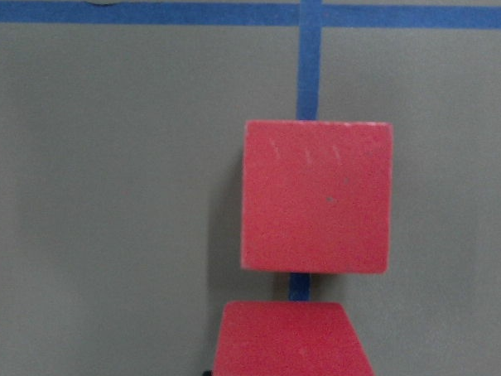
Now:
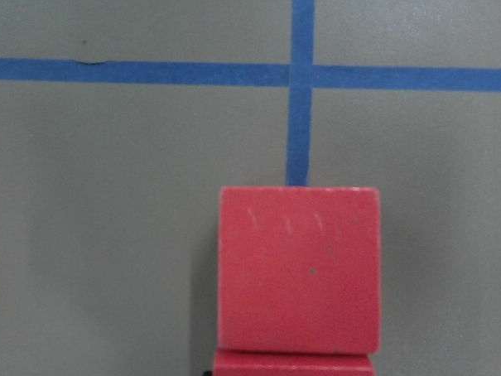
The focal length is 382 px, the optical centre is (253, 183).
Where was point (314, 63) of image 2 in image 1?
[323, 2]
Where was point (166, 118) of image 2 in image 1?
[179, 59]
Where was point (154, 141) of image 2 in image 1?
[168, 82]
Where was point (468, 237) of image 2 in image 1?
[466, 168]
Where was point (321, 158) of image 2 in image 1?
[330, 96]
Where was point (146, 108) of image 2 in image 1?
[159, 50]
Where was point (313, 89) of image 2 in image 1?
[322, 28]
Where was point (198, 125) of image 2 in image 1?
[210, 66]
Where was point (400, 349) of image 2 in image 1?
[402, 273]
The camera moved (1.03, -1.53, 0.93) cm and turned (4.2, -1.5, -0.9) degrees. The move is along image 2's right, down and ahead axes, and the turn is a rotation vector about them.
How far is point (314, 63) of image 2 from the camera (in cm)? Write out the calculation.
Match in image 1: (323, 2)
Lens distortion: small
With the camera's turn undone = (323, 2) rotated by (-4.2, 1.5, 0.9) degrees = (334, 36)
Shift in y = 36 - 63 = -27 px
Pixels from centre = 36 - 183 = -147 px
Depth = (focal length · move down - pixels from centre · move ahead) / shift = (382 · (-1.53) - (-147) · 0.93) / (-27) = (-584.46 - (-136.71)) / (-27) = -447.75 / (-27) = 16.6 cm
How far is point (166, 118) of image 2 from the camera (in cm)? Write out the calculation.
Match in image 1: (179, 59)
Lens distortion: small
With the camera's turn undone = (179, 59) rotated by (-4.2, 1.5, 0.9) degrees = (192, 89)
Shift in y = 89 - 118 = -29 px
Pixels from centre = 89 - 183 = -94 px
Depth = (focal length · move down - pixels from centre · move ahead) / shift = (382 · (-1.53) - (-94) · 0.93) / (-29) = (-584.46 - (-87.42)) / (-29) = -497.04 / (-29) = 17.1 cm
